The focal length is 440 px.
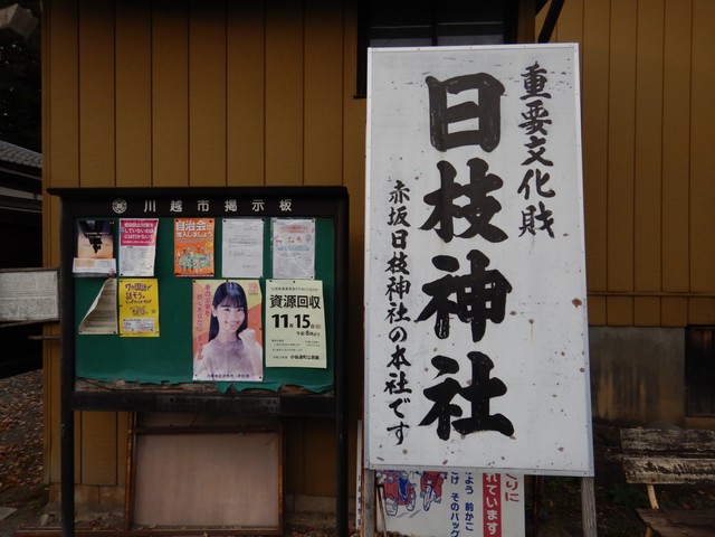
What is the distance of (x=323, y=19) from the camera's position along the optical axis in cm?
404

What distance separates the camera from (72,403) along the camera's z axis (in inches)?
131

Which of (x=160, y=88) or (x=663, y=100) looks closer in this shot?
(x=160, y=88)

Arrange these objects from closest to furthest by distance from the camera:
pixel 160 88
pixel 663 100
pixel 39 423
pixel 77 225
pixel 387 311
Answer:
pixel 387 311 < pixel 77 225 < pixel 160 88 < pixel 663 100 < pixel 39 423

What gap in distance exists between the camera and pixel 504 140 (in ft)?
9.05

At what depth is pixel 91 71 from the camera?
13.6 feet

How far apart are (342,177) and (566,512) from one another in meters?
3.80

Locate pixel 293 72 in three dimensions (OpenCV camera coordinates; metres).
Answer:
(-0.60, -1.82, 4.05)

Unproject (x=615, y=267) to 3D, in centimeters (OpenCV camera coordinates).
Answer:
(289, -1, 490)

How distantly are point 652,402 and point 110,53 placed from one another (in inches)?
267

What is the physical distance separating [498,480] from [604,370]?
2.31 metres

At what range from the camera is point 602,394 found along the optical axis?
4988 millimetres

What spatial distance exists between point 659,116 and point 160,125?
5284 millimetres

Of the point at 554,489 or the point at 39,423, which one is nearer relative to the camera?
the point at 554,489

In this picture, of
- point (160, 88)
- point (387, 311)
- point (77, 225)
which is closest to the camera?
point (387, 311)

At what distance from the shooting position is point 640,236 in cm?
487

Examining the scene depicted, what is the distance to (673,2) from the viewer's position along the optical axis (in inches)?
192

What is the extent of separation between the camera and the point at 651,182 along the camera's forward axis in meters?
4.85

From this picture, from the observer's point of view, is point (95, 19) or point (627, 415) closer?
point (95, 19)

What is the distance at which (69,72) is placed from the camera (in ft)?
13.6

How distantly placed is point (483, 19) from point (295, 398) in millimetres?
3805

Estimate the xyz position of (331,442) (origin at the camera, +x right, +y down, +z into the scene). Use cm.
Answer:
(-24, 160, 400)

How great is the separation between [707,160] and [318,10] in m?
4.47
